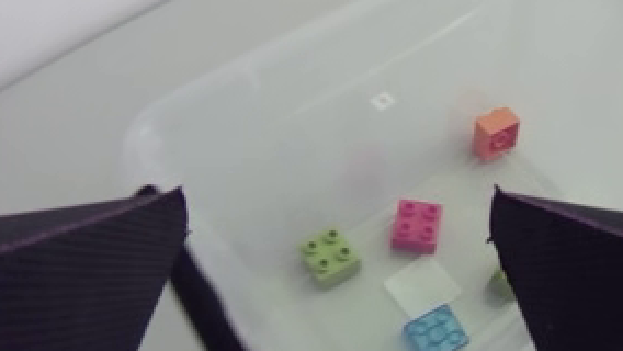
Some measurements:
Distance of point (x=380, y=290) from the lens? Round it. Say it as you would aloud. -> thirty-four centimetres
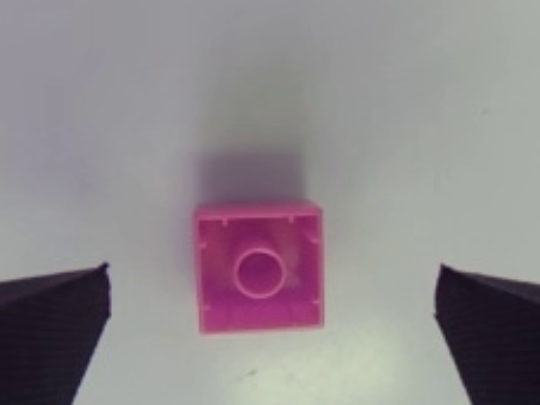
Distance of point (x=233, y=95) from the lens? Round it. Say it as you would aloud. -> fifteen centimetres
